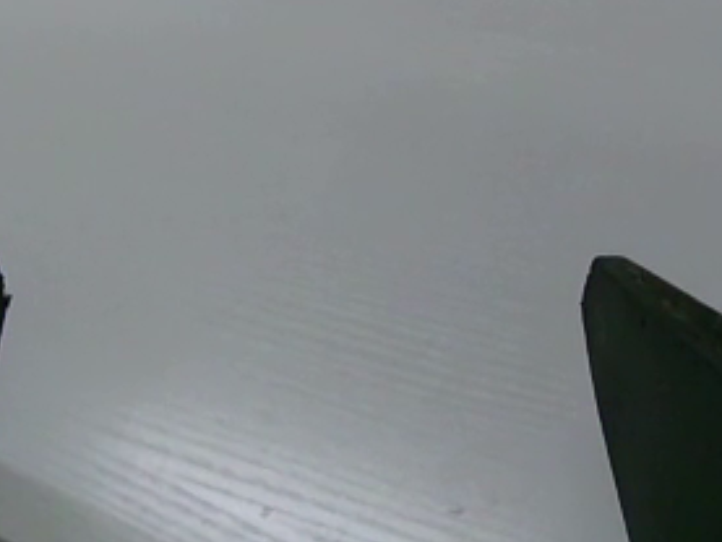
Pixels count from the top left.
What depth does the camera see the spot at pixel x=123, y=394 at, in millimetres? 431 mm
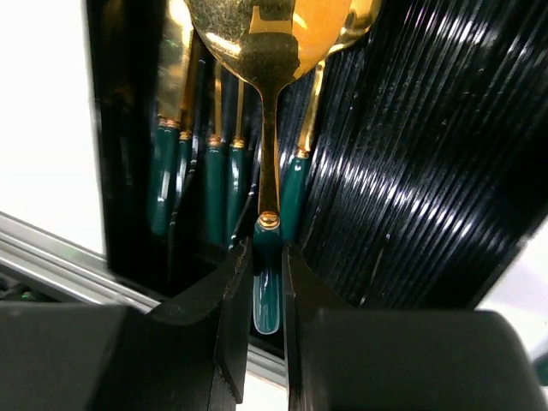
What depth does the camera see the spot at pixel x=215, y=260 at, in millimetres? 256 mm
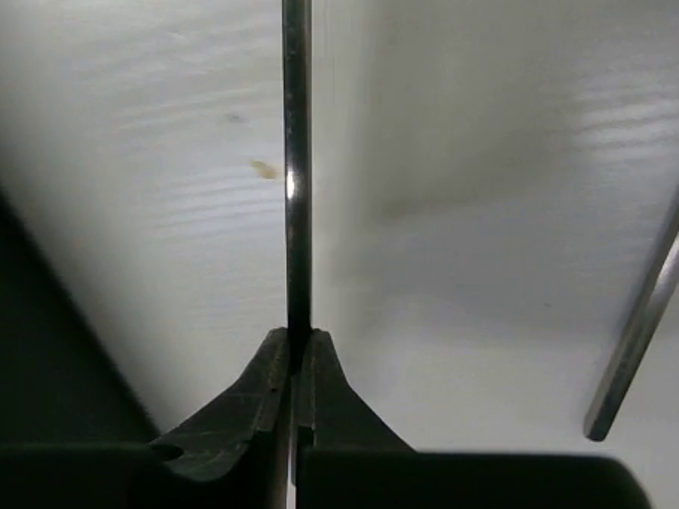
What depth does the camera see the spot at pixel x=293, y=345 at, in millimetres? 130 mm
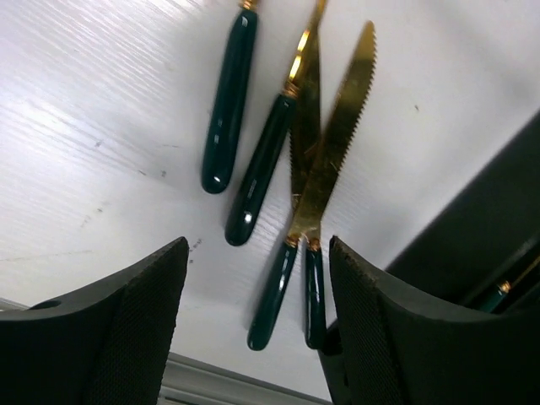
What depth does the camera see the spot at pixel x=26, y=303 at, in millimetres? 189 mm
